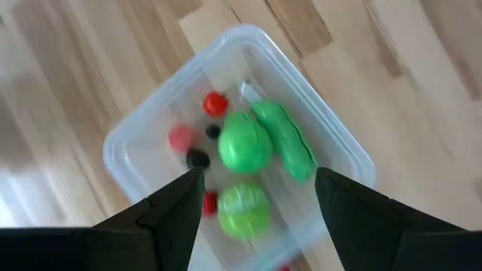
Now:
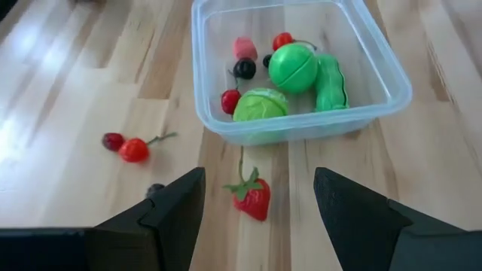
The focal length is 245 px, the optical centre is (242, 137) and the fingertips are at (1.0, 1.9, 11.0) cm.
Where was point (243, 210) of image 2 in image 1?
out of view
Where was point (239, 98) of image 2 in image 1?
[216, 200]
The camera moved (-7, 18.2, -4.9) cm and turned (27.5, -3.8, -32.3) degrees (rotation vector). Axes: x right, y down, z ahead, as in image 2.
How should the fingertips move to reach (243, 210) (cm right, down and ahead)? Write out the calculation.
In image 1: out of view, so can't triangulate
Depth ~ 20.3 cm
Right of the camera = (x - centre x) * depth / focal length = (243 - 242) * 20.3 / 245 = 0.1 cm
Down from the camera = (y - centre y) * depth / focal length = (210 - 137) * 20.3 / 245 = 6.0 cm
Offset = (right, down, depth) - fingertips = (0.1, 6.0, 20.3) - (1.0, 1.9, 11.0) = (-0.9, 4.1, 9.3) cm
Between the fingers? no
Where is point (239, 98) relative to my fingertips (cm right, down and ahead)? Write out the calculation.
In image 1: (216, 200)
Lens distortion: small
Without the rotation = (216, 200) rotated by (-27.5, 3.8, 32.3) degrees = (152, 318)
Disparity in y = 318 - 98 = 220 px
Pixels from centre = 318 - 137 = 181 px
Depth = (focal length * move down - pixels from centre * move ahead) / disparity = (245 * 18.2 - 181 * (-4.9)) / 220 = (4459 - (-886.9)) / 220 = 5345.9 / 220 = 24.3 cm
Right of the camera = (x - centre x) * depth / focal length = (239 - 242) * 24.3 / 245 = -0.3 cm
Down from the camera = (y - centre y) * depth / focal length = (98 - 137) * 24.3 / 245 = -3.9 cm
Offset = (right, down, depth) - fingertips = (-0.3, -3.9, 24.3) - (1.0, 1.9, 11.0) = (-1.3, -5.8, 13.3) cm
Between the fingers? no
